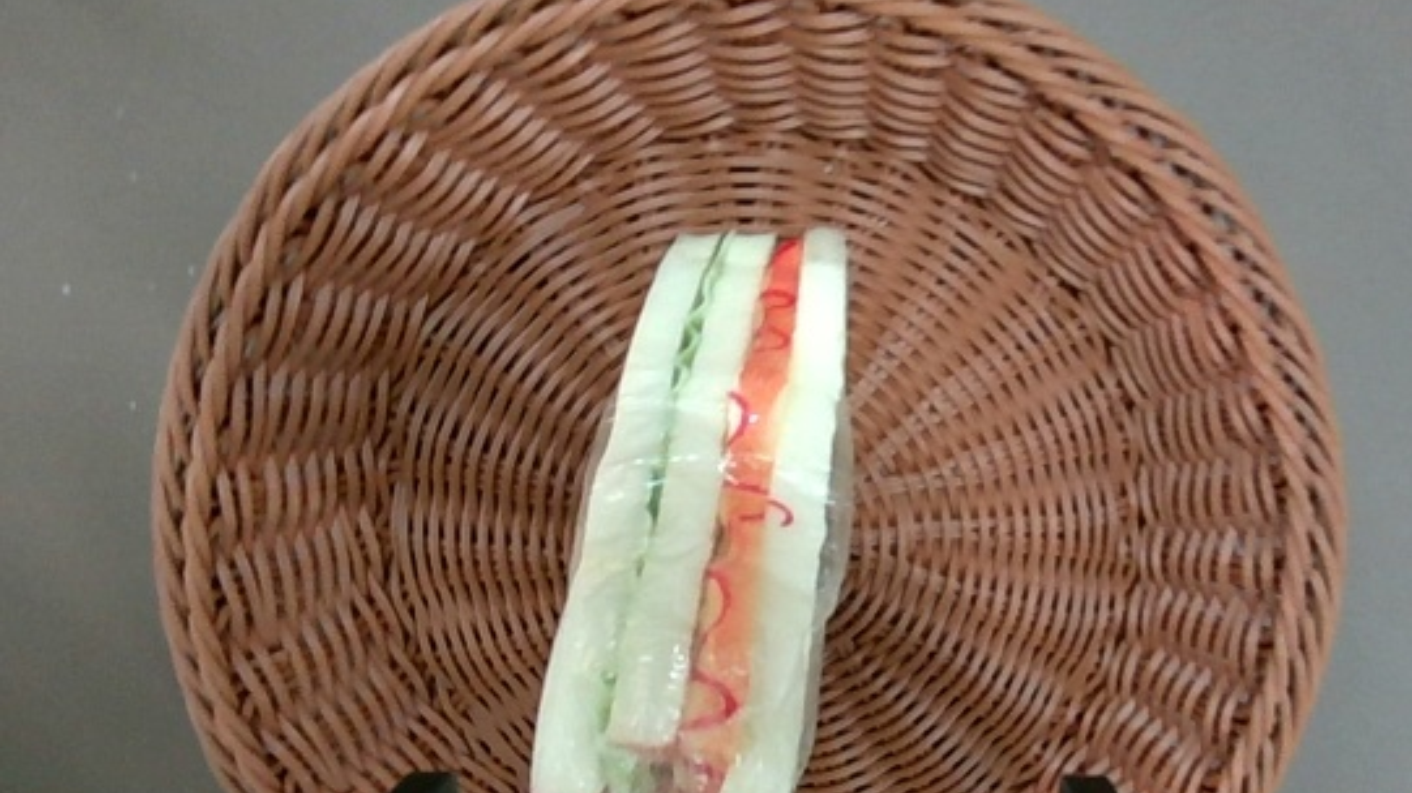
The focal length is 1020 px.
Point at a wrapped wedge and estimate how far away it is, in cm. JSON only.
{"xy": [700, 546], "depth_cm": 20.3}
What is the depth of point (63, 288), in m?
0.29
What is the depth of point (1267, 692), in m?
0.25
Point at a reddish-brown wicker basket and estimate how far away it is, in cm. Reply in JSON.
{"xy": [343, 350], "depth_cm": 26.5}
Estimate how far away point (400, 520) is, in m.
0.29
